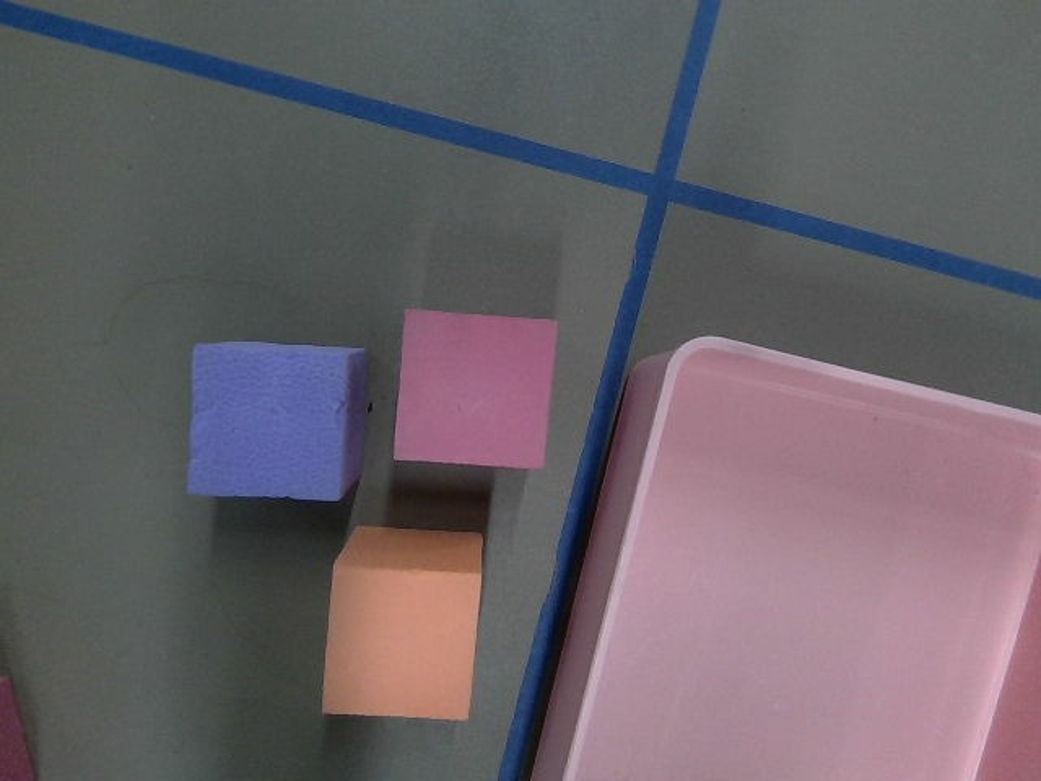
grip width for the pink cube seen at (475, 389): 5.9 centimetres
